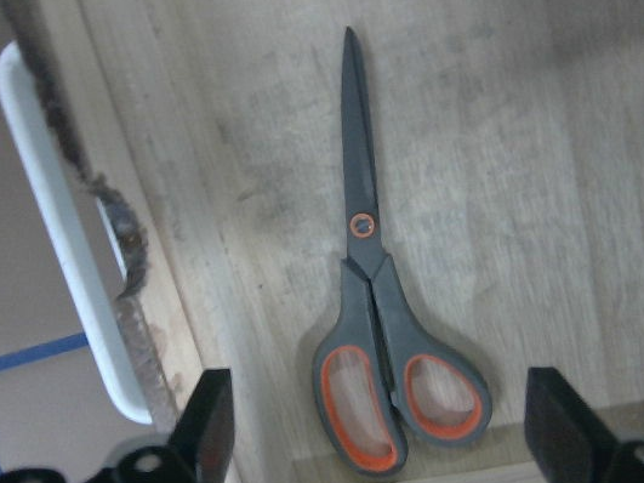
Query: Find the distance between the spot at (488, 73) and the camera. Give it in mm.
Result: Roughly 230mm.
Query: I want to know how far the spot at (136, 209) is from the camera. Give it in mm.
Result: 215mm, roughly.
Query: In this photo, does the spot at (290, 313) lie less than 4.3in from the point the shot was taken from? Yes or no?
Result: no
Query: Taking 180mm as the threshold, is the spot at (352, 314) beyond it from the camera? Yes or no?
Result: yes
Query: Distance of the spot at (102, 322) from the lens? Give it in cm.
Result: Estimated at 24.3cm.
